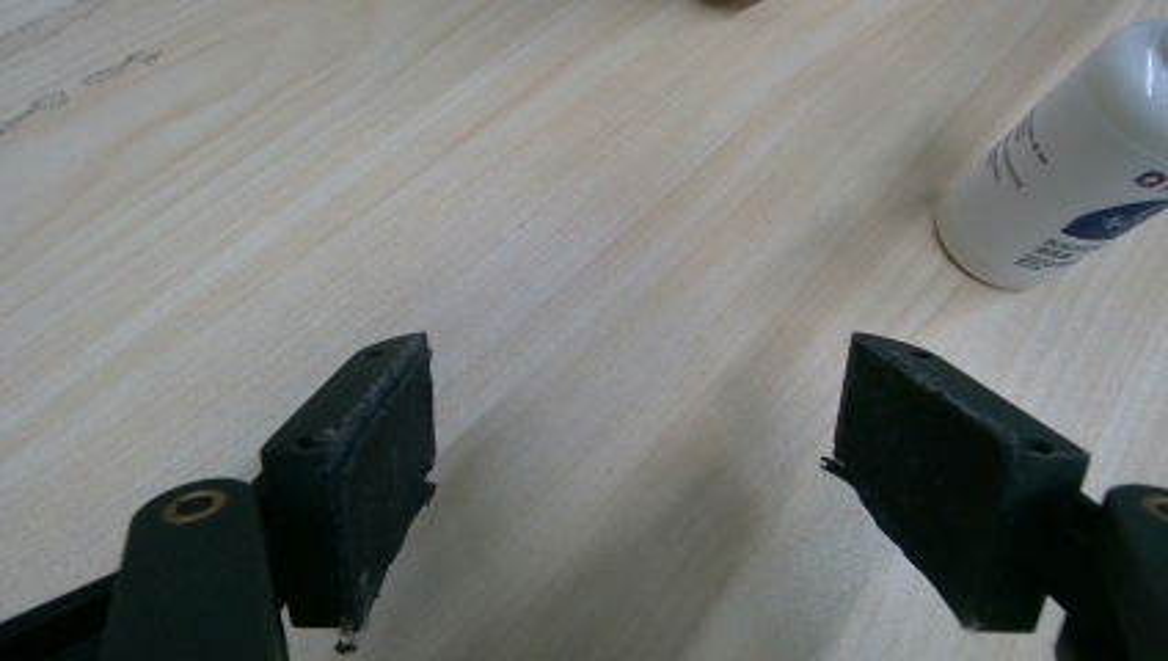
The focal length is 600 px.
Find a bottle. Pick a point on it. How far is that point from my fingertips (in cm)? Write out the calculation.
Where the fingertips would meet: pixel (638, 364), depth ≈ 11.2 cm
Bottle: pixel (1075, 166), depth ≈ 10.9 cm
Forward = object depth - fingertip depth = 10.9 - 11.2 = -0.3 cm
Right of the fingertips ≈ 8.1 cm
Down from the fingertips ≈ -3.7 cm
Distance = sqrt(forward^2 + right^2 + down^2) = sqrt((-0.3)^2 + 8.1^2 + (-3.7)^2) = 8.9 cm
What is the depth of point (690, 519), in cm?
11.4
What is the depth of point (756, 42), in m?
0.169
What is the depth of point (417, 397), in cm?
8.6
